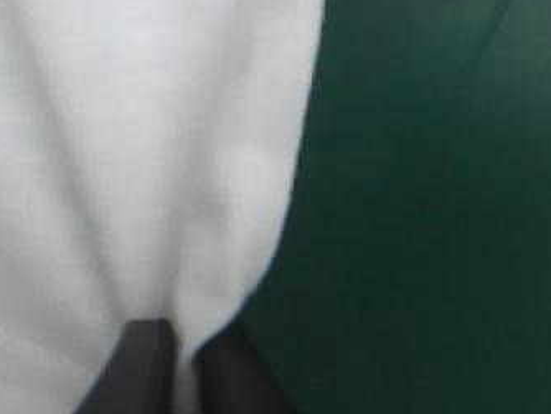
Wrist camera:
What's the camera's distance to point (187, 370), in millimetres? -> 111
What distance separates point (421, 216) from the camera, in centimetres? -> 14.8
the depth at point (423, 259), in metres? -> 0.151
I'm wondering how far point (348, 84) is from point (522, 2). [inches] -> 1.2
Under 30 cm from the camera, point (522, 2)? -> Yes
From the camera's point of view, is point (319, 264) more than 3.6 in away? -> Yes
